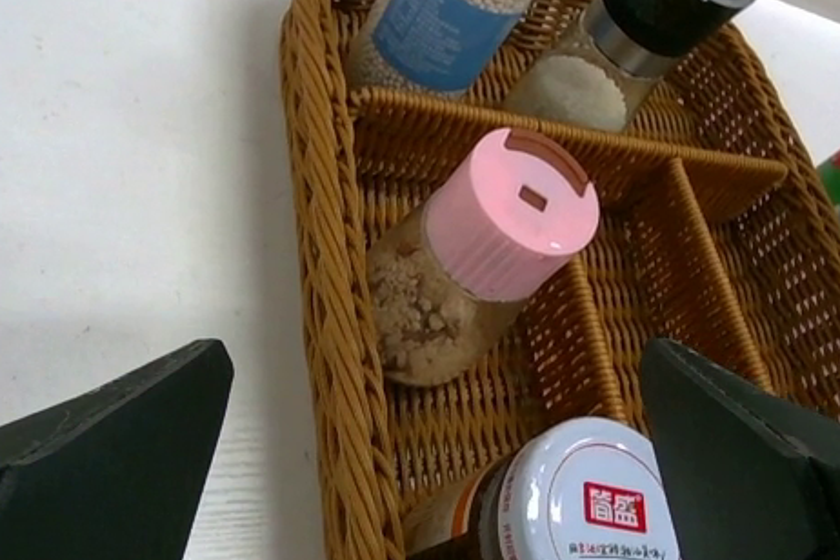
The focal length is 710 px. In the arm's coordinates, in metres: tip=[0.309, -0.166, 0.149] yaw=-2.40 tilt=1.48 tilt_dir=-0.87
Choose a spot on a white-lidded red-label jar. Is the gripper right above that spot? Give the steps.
White-lidded red-label jar: at (546, 559)
Where the gripper would land: (275, 516)
Gap right in the picture ≈ 0.049 m
Gap up in the picture ≈ -0.030 m
Picture right, in the arm's axes = (cos(yaw), sin(yaw)) = (cos(-2.40), sin(-2.40)) = (-0.737, -0.675)
Picture up, in the arm's axes = (-sin(yaw), cos(yaw)) = (0.675, -0.737)
Move = gap right × picture right + gap up × picture up = 0.049 × (-0.737, -0.675) + (-0.030) × (0.675, -0.737) = (-0.056, -0.011) m
Target = tip + move = (0.309, -0.166) + (-0.056, -0.011) = (0.253, -0.177) m
Distance to move = √((-0.056)² + (-0.011)²) = 0.057 m
Lined up (within 0.02 m)? 0.057 ≥ 0.02, so no
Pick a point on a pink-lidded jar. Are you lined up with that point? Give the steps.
Pink-lidded jar: at (457, 268)
Where the gripper would land: (275, 516)
Gap right in the picture ≈ 0.029 m
Gap up in the picture ≈ 0.059 m
Picture right, in the arm's axes = (cos(yaw), sin(yaw)) = (cos(-2.40), sin(-2.40)) = (-0.737, -0.675)
Picture up, in the arm's axes = (-sin(yaw), cos(yaw)) = (0.675, -0.737)
Move = gap right × picture right + gap up × picture up = 0.029 × (-0.737, -0.675) + 0.059 × (0.675, -0.737) = (0.018, -0.063) m
Target = tip + move = (0.309, -0.166) + (0.018, -0.063) = (0.327, -0.229) m
Distance to move = √(0.018² + (-0.063)²) = 0.066 m
Lined up (within 0.02 m)? 0.066 ≥ 0.02, so no
